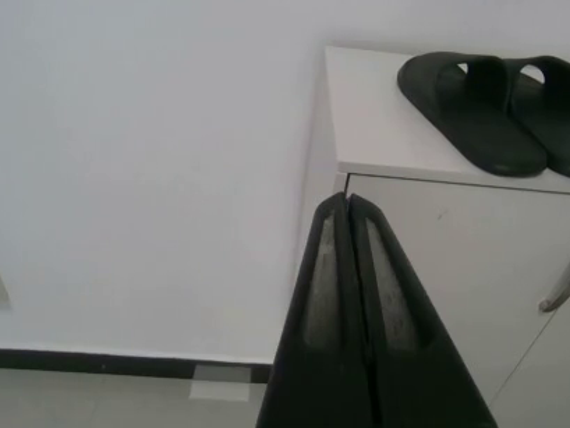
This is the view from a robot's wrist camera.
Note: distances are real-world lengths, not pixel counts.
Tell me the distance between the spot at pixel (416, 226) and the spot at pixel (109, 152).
0.393m.
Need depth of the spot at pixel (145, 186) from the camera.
0.584m.
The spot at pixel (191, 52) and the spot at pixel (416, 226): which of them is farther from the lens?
The spot at pixel (191, 52).
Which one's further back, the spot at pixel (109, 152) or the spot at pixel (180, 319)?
The spot at pixel (180, 319).
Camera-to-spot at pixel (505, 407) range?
0.480m.
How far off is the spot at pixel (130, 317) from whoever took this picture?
0.734m.
